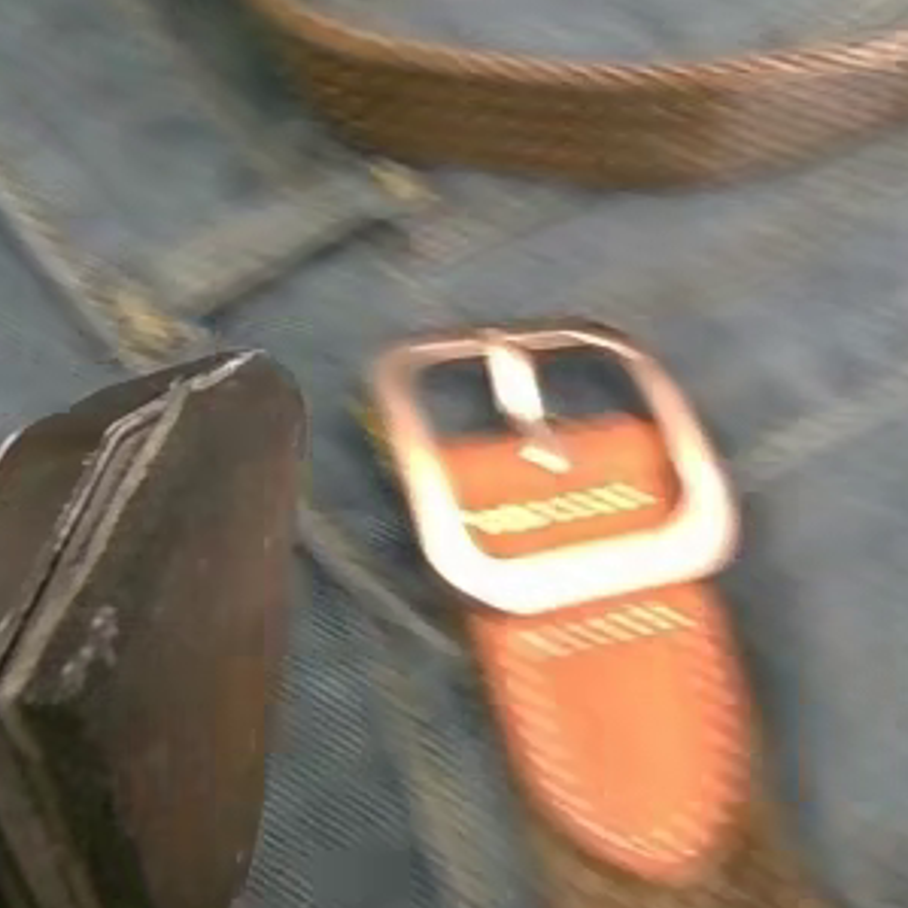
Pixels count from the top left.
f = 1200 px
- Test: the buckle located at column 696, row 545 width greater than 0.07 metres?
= No
